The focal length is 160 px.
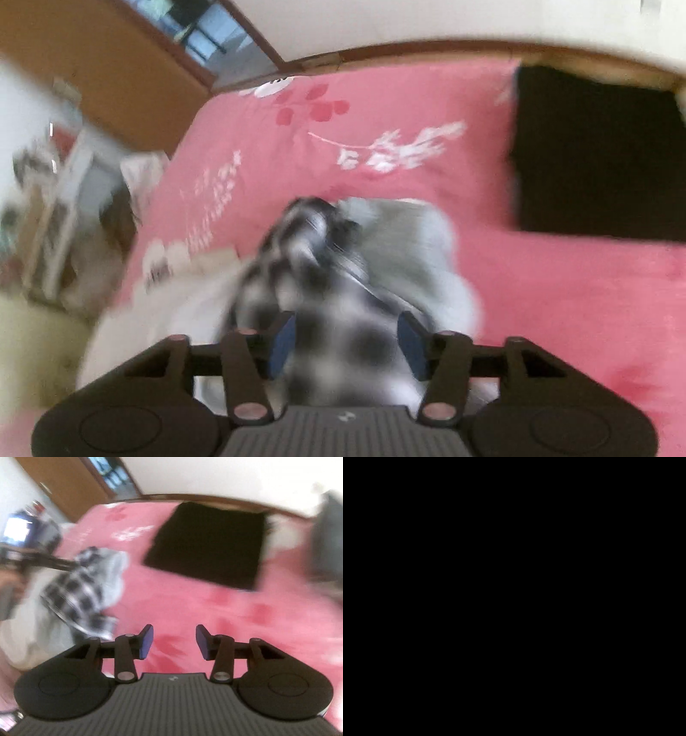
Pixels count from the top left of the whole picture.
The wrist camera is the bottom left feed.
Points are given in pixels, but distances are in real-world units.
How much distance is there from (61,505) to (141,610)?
2.018 m

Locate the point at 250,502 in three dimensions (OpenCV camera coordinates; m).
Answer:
(0.655, -0.771, 1.064)

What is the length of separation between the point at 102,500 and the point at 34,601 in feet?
7.159

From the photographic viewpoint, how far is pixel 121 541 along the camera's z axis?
51.0 centimetres

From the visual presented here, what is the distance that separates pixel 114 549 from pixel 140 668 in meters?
0.385

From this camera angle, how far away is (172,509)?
1.606 ft

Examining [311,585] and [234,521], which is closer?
[311,585]

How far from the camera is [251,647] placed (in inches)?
3.13

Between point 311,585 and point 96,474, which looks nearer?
point 311,585

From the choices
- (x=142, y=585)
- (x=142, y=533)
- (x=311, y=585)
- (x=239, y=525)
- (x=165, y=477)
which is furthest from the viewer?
(x=165, y=477)

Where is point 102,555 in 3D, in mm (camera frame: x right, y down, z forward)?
(-219, -129, 473)

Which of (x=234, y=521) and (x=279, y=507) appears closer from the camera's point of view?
(x=234, y=521)

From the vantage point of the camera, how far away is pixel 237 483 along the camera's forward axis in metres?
0.963

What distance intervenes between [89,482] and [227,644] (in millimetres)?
2500

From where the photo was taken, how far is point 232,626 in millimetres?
292

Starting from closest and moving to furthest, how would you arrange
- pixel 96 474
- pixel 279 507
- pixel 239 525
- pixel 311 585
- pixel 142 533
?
1. pixel 311 585
2. pixel 239 525
3. pixel 142 533
4. pixel 279 507
5. pixel 96 474

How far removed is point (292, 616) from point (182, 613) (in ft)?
0.748

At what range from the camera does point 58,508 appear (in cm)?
140.8

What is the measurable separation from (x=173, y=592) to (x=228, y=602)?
0.408 feet

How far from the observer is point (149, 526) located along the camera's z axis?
48.5cm

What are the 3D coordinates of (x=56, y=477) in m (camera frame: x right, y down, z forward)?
(-1.418, -1.439, 1.194)

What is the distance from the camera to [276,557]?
1.001ft

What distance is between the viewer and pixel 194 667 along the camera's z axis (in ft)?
0.940
